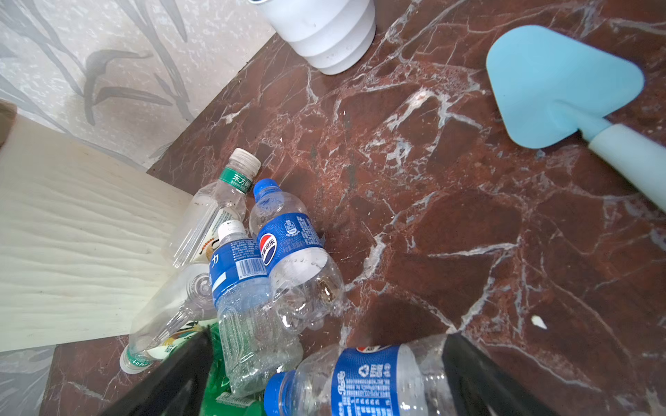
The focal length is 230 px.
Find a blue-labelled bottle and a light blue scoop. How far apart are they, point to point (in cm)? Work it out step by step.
Blue-labelled bottle: at (304, 272), depth ≈ 18.3 cm
Light blue scoop: at (560, 84), depth ≈ 16.8 cm
Offset in the image plane ≈ 22.7 cm
Depth offset = 18.3 − 16.8 = 1.5 cm
Straight-line distance = √(offset in the image plane² + depth offset²) = √(22.7² + 1.5²) = 22.7 cm
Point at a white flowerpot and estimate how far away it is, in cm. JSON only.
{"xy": [327, 29], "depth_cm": 24.9}
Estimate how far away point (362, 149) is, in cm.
25.6
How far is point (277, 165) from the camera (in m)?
0.33
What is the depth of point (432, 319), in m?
0.18
